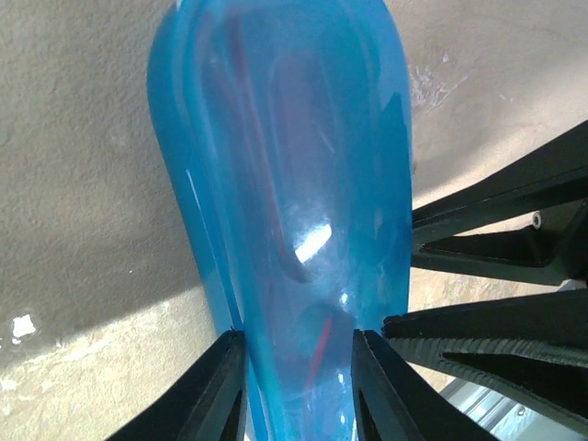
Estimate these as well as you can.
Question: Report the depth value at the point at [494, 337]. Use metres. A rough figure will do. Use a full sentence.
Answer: The range from the camera to the point at [494, 337] is 0.08 metres.

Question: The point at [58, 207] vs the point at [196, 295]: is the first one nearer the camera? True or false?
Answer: true

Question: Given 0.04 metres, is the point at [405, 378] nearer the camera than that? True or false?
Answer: false

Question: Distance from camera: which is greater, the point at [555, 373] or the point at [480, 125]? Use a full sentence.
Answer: Given the point at [555, 373] and the point at [480, 125], the farther one from the lens is the point at [480, 125].

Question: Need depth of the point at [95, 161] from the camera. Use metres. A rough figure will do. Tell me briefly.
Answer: The point at [95, 161] sits 0.09 metres from the camera.

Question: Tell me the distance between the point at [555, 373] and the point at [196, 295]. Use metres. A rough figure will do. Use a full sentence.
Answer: The point at [555, 373] and the point at [196, 295] sit about 0.11 metres from each other.

